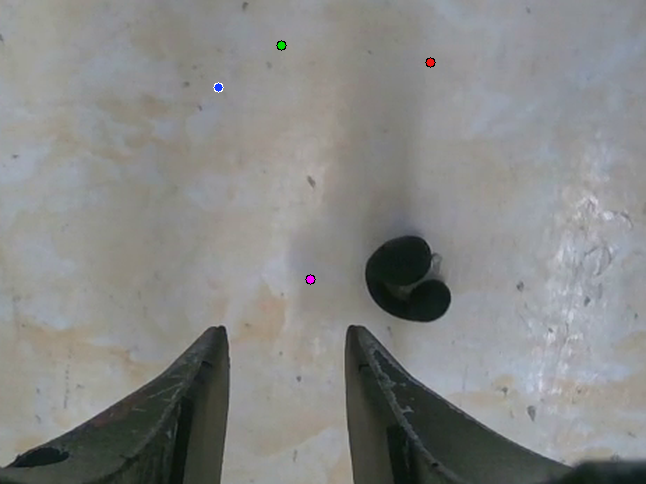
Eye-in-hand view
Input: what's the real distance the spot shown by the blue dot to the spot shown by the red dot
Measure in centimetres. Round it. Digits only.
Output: 6
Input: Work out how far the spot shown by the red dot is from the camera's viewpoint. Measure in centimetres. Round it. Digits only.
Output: 17
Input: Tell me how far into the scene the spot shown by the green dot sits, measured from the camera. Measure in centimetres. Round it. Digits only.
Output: 18
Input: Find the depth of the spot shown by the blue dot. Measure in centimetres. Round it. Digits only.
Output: 18
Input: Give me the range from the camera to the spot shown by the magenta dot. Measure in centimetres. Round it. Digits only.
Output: 19
